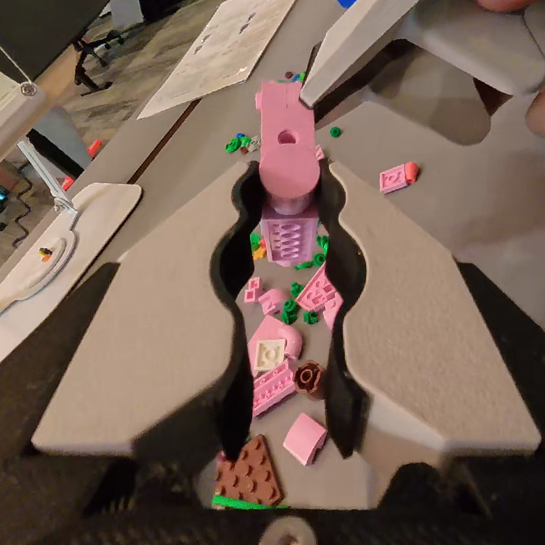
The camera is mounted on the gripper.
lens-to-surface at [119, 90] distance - 388.0 cm
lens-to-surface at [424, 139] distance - 29.5 cm
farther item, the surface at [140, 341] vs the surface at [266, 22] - The surface at [266, 22]
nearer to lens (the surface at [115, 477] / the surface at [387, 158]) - The surface at [115, 477]
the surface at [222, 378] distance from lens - 7.5 cm
